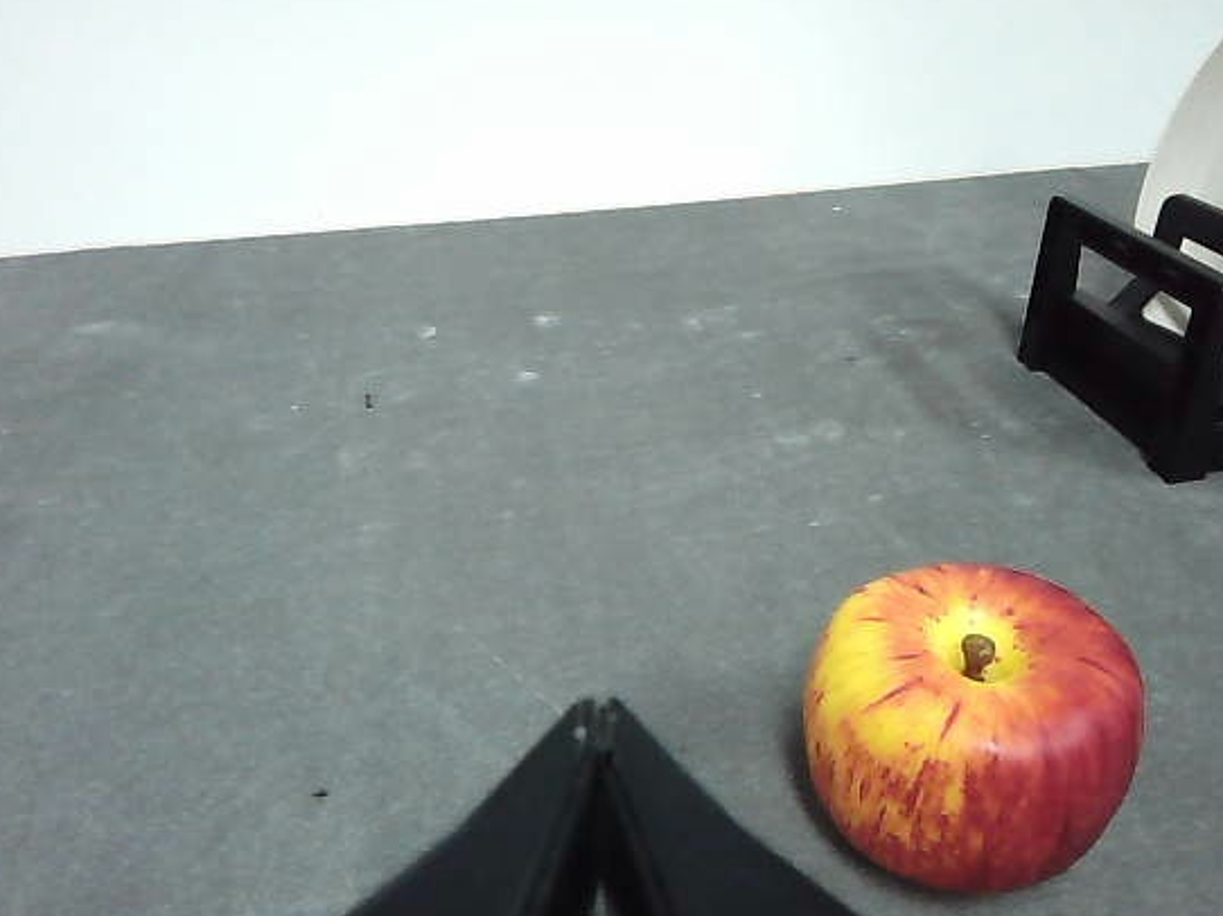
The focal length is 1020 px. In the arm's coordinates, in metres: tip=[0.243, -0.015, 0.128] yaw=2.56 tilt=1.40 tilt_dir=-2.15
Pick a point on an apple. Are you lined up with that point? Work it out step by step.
Apple: pixel (975, 725)
Going straight down, the gripper lands: below the image
Error right in the image: about 0.075 m
Error up in the image: about 0.070 m
Image right, in the arm's axes = (cos(yaw), sin(yaw)) = (cos(2.56), sin(2.56)) = (-0.836, 0.549)
Image up, in the arm's axes = (-sin(yaw), cos(yaw)) = (-0.549, -0.836)
Move = error right * image right + error up * image up = 0.075 * (-0.836, 0.549) + 0.070 * (-0.549, -0.836) = (-0.101, -0.017) m
Target = tip + move = (0.243, -0.015) + (-0.101, -0.017) = (0.142, -0.032) m
Length of the move = sqrt((-0.101)^2 + (-0.017)^2) = 0.102 m
Lined up (within 0.02 m)? 0.102 >= 0.02, so no
